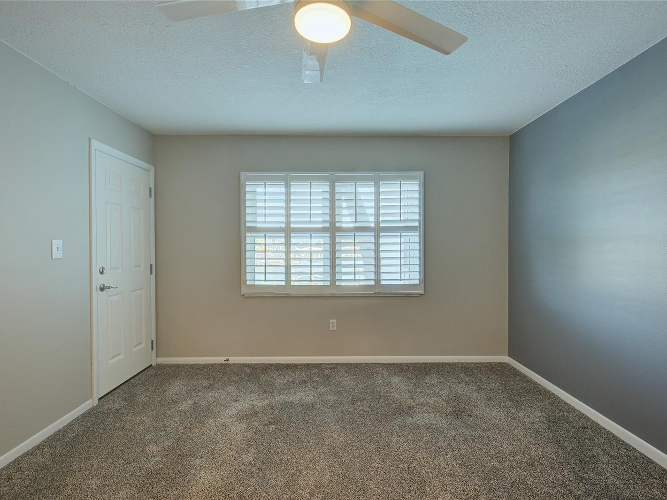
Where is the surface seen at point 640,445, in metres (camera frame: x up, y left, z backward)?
(-1.21, -1.89, -2.02)

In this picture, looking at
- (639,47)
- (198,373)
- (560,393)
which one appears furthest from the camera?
(198,373)

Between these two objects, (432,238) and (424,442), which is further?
(432,238)

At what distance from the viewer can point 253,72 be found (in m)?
2.20

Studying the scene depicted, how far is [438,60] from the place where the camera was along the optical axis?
6.74 ft

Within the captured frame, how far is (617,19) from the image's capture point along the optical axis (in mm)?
1686

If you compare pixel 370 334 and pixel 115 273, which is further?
pixel 370 334

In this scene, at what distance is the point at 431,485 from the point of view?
68.1 inches

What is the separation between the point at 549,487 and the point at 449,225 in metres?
2.35

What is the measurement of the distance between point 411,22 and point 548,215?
231 centimetres

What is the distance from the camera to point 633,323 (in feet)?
6.80

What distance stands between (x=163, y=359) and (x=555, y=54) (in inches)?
166

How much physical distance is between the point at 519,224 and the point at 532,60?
5.55ft

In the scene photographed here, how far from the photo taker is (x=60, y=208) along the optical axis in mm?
2266

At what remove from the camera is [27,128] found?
79.6 inches

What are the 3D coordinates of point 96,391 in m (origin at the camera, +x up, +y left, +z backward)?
(-1.13, 1.89, -2.59)

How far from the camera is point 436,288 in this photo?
3521 millimetres

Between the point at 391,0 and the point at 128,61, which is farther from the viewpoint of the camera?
the point at 128,61

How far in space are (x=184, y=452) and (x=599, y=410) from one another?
2.83 metres

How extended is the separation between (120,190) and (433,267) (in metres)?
3.13

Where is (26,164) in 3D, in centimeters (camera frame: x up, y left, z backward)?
(53, 190, -202)

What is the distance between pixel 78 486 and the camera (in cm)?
173

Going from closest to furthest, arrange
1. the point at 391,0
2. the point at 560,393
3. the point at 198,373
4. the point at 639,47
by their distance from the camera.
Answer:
the point at 391,0, the point at 639,47, the point at 560,393, the point at 198,373
